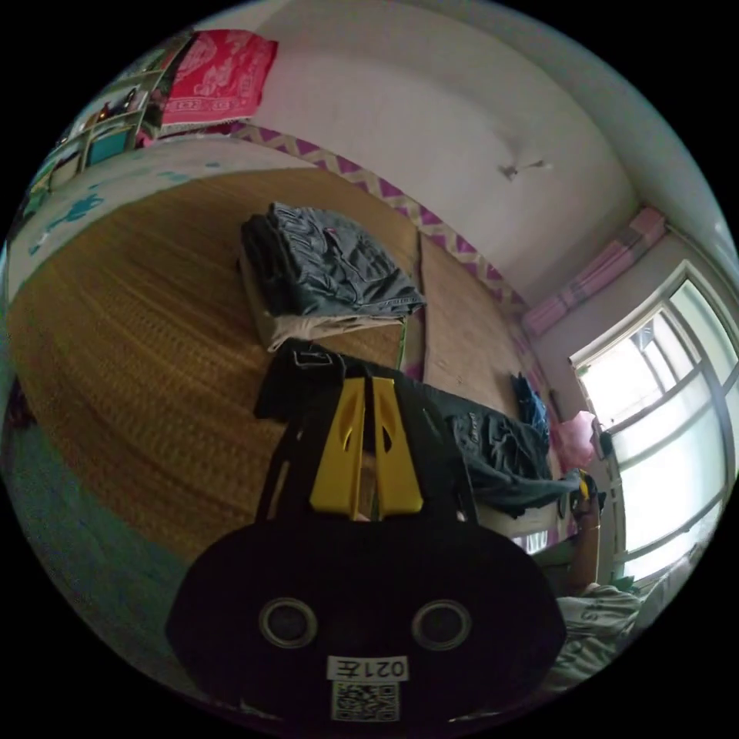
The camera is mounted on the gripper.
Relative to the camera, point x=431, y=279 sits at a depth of 46.5 inches.
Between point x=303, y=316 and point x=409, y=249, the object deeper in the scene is point x=409, y=249.
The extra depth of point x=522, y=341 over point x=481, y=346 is 31.1 inches.
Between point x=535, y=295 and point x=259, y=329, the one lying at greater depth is point x=535, y=295.
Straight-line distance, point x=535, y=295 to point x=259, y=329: 116.6 inches.
